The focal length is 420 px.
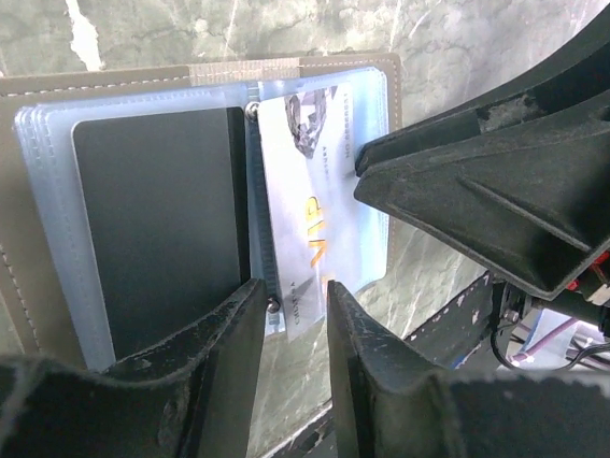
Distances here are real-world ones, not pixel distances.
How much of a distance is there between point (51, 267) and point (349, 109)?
112mm

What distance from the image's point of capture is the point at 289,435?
7.89 inches

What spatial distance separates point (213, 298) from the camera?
14.3cm

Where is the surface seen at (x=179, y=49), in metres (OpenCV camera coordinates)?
(-0.035, -0.050, 0.119)

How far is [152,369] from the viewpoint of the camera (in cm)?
7.7

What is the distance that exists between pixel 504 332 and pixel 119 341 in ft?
1.121

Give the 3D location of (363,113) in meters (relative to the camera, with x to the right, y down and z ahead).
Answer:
(0.023, -0.046, 0.169)

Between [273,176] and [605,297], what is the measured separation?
0.124 m

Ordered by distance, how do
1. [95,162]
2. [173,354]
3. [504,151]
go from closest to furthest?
1. [173,354]
2. [95,162]
3. [504,151]

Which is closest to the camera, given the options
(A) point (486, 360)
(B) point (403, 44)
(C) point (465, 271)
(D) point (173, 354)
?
(D) point (173, 354)

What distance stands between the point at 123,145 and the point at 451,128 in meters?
0.116

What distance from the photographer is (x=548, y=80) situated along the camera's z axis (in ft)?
0.487

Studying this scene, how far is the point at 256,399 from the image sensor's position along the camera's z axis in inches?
6.98

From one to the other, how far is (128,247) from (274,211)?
0.152 ft

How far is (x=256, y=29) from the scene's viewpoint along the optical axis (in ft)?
0.442

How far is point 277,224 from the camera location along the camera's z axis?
0.142 metres

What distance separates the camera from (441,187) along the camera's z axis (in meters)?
0.147

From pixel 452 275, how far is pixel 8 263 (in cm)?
25.1

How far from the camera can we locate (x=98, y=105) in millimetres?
106

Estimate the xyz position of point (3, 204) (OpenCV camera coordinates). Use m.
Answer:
(-0.071, -0.006, 0.099)

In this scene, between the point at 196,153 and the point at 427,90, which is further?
the point at 427,90

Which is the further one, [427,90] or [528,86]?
[427,90]

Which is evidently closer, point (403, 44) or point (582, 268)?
point (582, 268)
